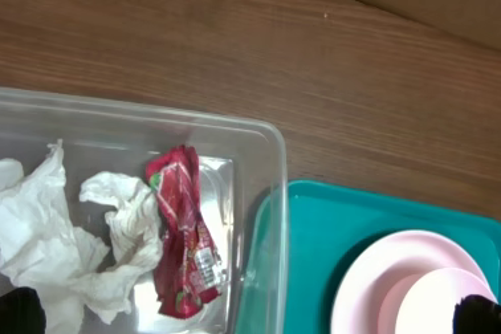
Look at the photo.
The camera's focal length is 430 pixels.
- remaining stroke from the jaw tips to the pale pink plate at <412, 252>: 27.4cm
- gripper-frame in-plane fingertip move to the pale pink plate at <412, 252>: 16.2cm right, 19.9cm down
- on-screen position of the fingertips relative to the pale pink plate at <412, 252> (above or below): below
